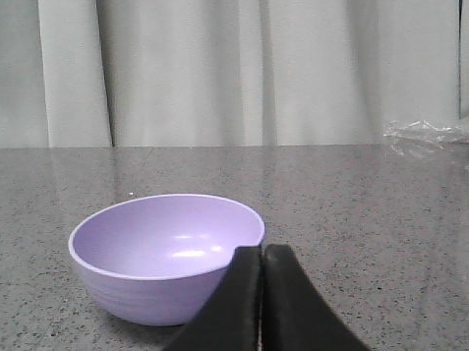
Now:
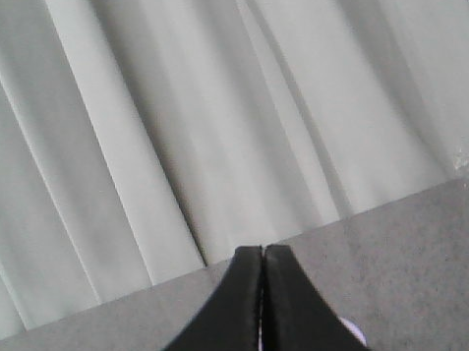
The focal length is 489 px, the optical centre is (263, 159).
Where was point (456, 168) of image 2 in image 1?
[384, 135]
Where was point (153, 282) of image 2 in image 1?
[51, 144]
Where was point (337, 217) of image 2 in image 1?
[261, 143]
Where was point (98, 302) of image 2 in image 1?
out of view
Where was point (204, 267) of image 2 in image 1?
[110, 147]
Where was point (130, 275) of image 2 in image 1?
[28, 129]
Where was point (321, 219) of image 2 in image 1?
[244, 140]
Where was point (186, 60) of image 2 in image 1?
out of view
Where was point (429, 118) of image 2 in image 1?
[378, 81]
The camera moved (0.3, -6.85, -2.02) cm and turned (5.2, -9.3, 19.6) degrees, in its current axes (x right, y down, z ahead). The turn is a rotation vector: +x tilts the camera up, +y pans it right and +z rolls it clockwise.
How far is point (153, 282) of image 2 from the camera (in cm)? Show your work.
Same point in image 1: (51, 144)
Lens distortion: small
Without the rotation = (51, 144) rotated by (-5.2, 9.3, -19.6) degrees = (151, 243)
Shift in y = 243 - 282 = -39 px
Pixels from centre = 243 - 159 = 84 px
Depth = (focal length * move down - pixels from centre * move ahead) / shift = (489 * (-6.85) - 84 * (-2.02)) / (-39) = (-3349.65 - (-169.68)) / (-39) = -3179.97 / (-39) = 81.5 cm
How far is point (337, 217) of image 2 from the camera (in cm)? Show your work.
Same point in image 1: (261, 143)
Lens distortion: small
Without the rotation = (261, 143) rotated by (-5.2, 9.3, -19.6) degrees = (342, 175)
Shift in y = 175 - 217 = -42 px
Pixels from centre = 175 - 159 = 16 px
Depth = (focal length * move down - pixels from centre * move ahead) / shift = (489 * (-6.85) - 16 * (-2.02)) / (-42) = (-3349.65 - (-32.32)) / (-42) = -3317.33 / (-42) = 79.0 cm
